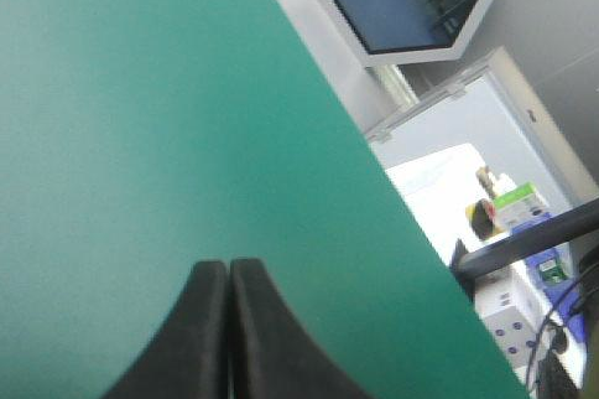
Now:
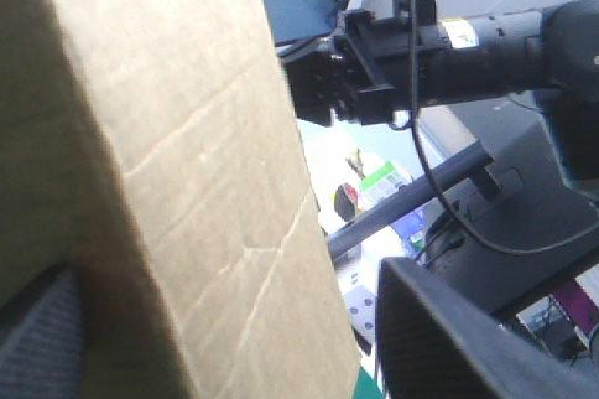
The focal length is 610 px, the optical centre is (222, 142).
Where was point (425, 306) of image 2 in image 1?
on the gripper
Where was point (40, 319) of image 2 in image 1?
on the gripper
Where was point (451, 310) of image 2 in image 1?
on the gripper
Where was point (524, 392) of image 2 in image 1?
on the gripper
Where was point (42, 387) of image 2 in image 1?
on the gripper
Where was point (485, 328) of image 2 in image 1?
on the gripper
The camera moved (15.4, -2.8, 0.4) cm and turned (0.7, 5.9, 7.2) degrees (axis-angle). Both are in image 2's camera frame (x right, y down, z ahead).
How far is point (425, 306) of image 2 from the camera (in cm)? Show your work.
In image 1: it moves with the camera, so can't triangulate
Depth by eye ≈ 9.4 cm
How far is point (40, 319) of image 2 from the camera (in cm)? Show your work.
In image 1: it moves with the camera, so can't triangulate
Depth by eye ≈ 9.7 cm
